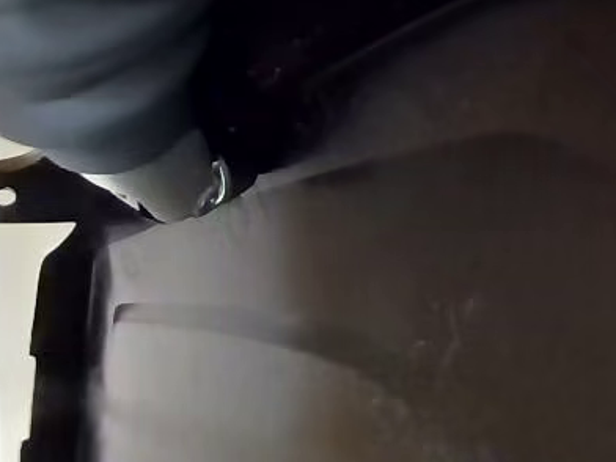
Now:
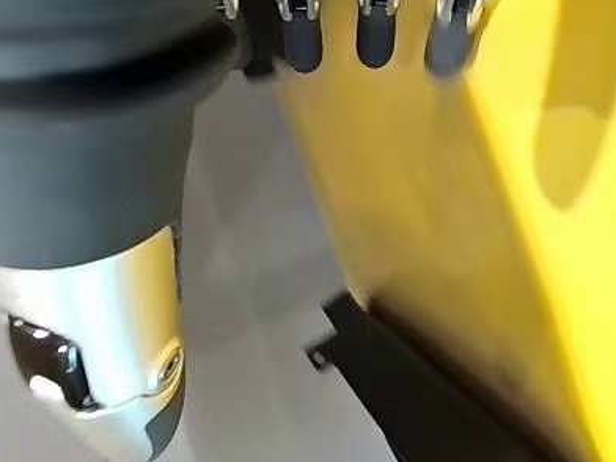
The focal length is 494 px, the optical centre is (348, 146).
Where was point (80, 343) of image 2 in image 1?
moved
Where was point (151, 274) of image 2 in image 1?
on the gripper
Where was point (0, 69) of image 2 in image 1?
moved
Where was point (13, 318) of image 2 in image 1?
on the gripper
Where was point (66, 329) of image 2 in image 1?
moved
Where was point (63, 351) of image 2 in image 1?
moved
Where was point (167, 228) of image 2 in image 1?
on the gripper
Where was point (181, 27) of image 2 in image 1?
on the gripper
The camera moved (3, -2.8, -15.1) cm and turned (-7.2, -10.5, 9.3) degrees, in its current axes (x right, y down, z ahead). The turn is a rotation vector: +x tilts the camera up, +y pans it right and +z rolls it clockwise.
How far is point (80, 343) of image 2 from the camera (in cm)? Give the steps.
Match in image 1: it moved, so can't triangulate
Depth ≈ 7.9 cm
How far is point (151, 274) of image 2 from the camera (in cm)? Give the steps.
Match in image 1: it moves with the camera, so can't triangulate
Depth ≈ 7.7 cm
